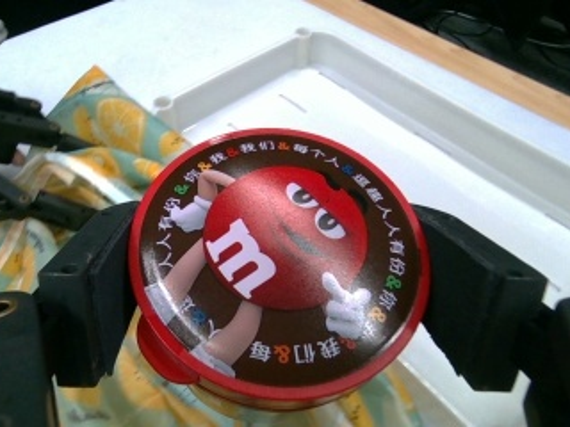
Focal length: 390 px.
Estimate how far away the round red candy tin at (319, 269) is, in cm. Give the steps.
Physical span ≈ 6.5 cm
Edges: (130, 269), (428, 269)
Span in the image = 428 − 130 = 298 px
Depth = focal length × physical span ÷ span in the image = 390 × 6.5 ÷ 298 = 8.5 cm
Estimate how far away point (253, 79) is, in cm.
36.5
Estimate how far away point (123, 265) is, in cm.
8.6
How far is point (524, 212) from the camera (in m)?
0.289
